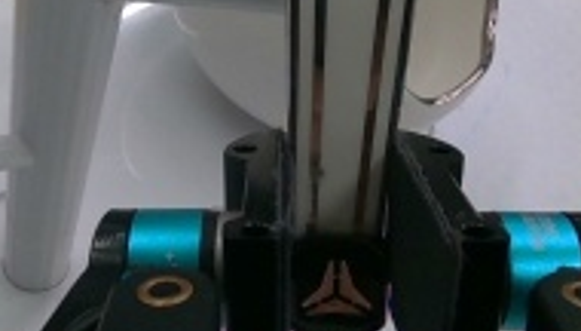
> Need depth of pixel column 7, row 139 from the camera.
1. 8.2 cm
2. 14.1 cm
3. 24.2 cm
2.
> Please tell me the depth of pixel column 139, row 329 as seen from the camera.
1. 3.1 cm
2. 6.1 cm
2.
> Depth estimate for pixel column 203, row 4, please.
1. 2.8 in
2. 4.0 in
2.
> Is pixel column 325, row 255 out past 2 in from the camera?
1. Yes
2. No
1.
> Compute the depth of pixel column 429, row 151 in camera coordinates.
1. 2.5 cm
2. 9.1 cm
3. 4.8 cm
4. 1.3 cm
2.
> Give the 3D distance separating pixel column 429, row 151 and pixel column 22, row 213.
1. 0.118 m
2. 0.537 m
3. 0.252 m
1.
